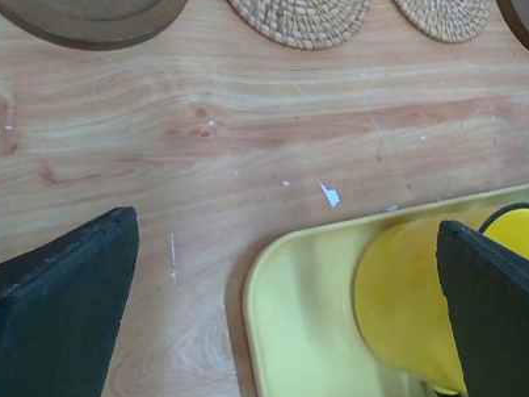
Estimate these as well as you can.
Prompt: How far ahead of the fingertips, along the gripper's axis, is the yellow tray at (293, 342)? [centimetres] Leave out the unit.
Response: 1.4

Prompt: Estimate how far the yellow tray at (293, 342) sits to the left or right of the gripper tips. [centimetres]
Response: right: 0.3

